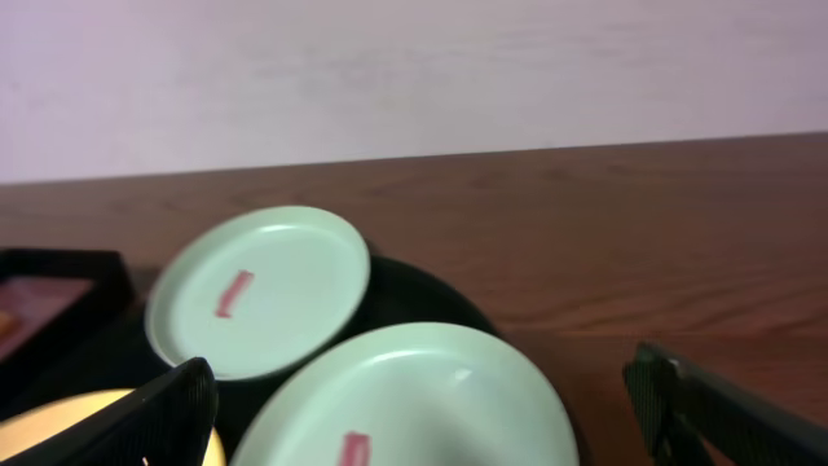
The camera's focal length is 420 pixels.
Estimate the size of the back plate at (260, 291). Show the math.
Actual size ≈ 18.2 cm
Opposite edges: (160, 355), (357, 231)
Apparent size = √((357 − 160)² + (355 − 231)²) = 233 px
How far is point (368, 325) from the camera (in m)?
0.337
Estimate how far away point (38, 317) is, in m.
0.398
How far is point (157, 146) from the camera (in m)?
0.662
